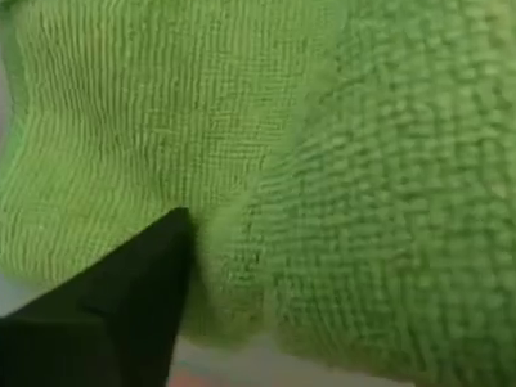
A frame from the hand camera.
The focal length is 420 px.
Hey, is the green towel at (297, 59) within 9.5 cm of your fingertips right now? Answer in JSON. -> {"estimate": true}
